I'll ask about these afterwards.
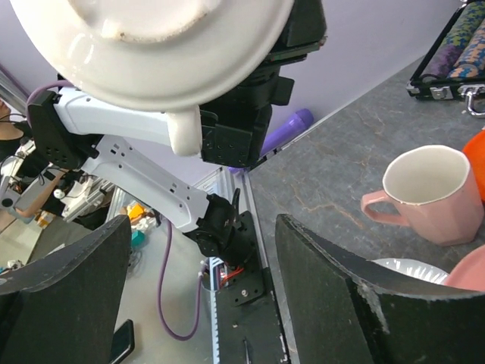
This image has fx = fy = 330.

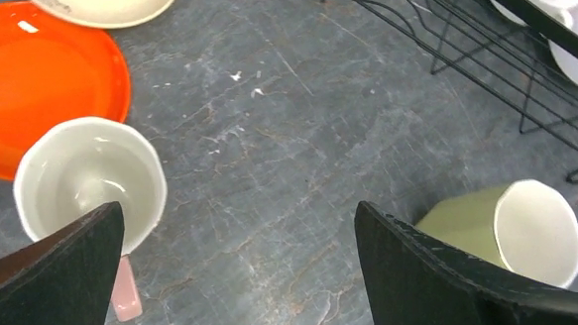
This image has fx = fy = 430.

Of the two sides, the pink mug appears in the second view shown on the left.
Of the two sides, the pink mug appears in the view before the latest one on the right.
